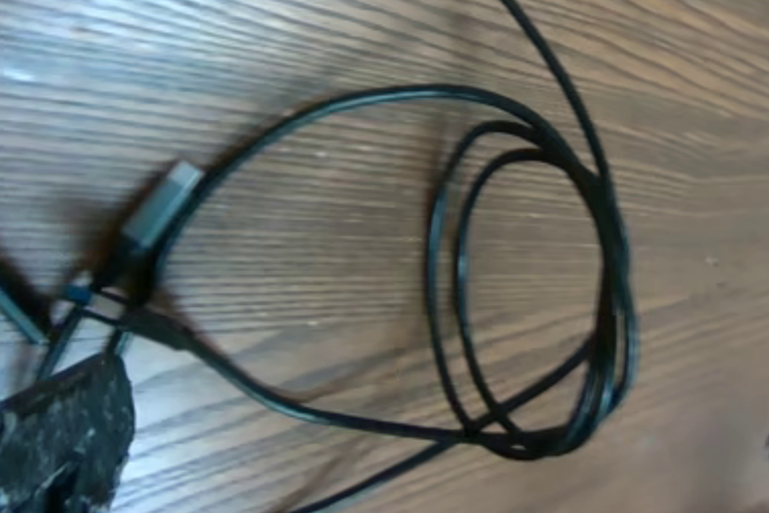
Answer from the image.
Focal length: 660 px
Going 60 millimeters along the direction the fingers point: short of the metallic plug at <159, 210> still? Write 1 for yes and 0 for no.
1
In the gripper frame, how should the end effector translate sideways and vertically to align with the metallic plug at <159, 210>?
In gripper coordinates, pointing the fingers straight at the metallic plug at <159, 210> calls for a shift of 91 millimeters to the left and 29 millimeters down.
